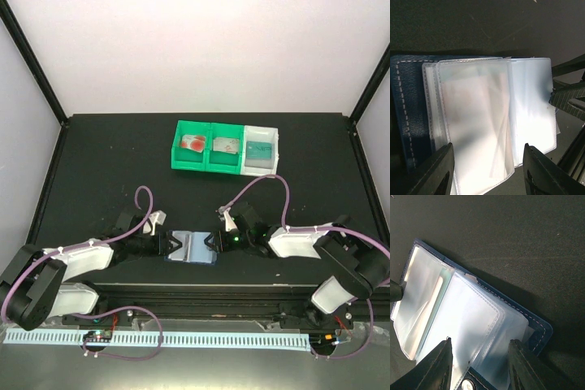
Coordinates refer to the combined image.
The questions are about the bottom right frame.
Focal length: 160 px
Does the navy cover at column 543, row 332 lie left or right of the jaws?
right
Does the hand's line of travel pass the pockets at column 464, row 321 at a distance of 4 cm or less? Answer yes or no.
yes
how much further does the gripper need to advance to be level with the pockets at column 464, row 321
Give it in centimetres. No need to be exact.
1 cm
